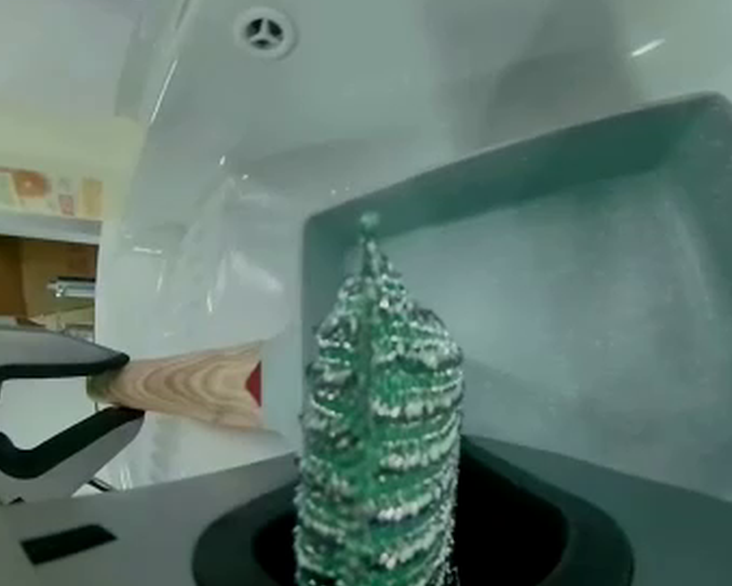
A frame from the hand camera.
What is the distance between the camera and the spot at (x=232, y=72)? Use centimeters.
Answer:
13.5 cm
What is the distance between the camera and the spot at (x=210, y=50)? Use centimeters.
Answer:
12.3 cm
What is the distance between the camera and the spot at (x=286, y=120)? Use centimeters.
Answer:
16.3 cm
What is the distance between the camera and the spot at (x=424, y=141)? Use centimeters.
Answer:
16.0 cm
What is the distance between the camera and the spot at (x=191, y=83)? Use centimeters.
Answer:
14.0 cm
